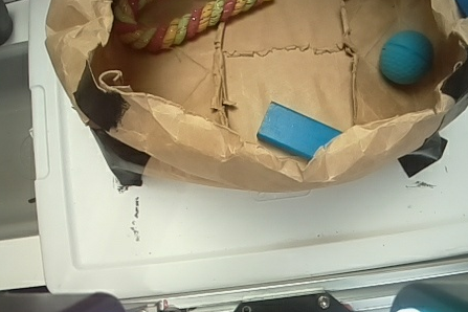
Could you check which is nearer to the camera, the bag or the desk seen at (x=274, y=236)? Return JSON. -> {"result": "bag"}
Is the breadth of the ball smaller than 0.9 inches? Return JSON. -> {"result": false}
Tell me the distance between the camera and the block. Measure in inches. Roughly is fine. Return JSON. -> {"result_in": 11}
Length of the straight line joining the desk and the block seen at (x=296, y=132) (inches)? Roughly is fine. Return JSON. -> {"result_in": 3}
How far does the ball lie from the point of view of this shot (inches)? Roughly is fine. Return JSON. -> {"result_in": 10}
